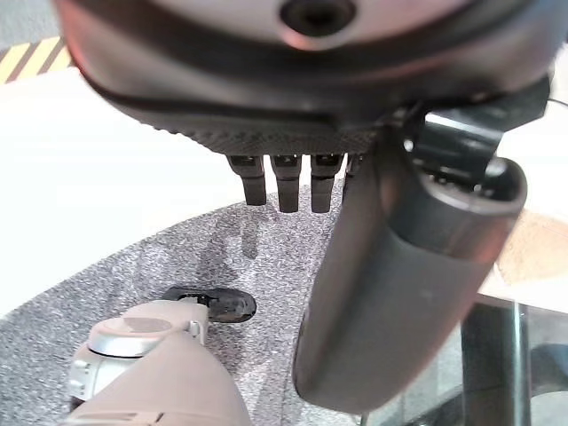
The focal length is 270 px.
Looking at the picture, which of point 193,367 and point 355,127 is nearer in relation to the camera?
point 355,127

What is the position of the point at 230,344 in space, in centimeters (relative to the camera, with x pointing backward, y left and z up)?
(-55.0, 14.0, -24.8)

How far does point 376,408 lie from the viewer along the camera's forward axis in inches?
3.66

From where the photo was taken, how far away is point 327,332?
3.04 inches

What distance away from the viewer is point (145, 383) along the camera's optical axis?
0.18 metres

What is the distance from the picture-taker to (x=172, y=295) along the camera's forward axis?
20.71 inches

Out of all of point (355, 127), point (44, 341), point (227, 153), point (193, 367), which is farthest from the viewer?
point (44, 341)

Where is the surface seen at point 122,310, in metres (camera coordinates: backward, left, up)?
(-0.511, 0.336, -0.164)

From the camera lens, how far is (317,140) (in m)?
0.07

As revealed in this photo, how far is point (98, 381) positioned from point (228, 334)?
333 mm

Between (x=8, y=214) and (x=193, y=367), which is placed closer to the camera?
(x=193, y=367)

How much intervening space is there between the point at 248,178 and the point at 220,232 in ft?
1.47

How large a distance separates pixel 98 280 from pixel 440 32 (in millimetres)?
628

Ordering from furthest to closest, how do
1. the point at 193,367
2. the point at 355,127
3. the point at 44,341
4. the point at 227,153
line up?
the point at 44,341
the point at 193,367
the point at 227,153
the point at 355,127

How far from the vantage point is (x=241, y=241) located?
1.904ft

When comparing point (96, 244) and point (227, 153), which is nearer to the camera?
point (227, 153)

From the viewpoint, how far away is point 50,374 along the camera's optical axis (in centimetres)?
45.9

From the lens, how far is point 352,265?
2.52 inches

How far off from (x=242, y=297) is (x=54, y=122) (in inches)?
19.54

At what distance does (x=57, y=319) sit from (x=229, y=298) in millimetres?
301

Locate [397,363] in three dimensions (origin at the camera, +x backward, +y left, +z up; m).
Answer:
(-0.074, -0.027, -0.038)

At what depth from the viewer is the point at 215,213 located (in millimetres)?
572

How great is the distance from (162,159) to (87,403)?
487 millimetres
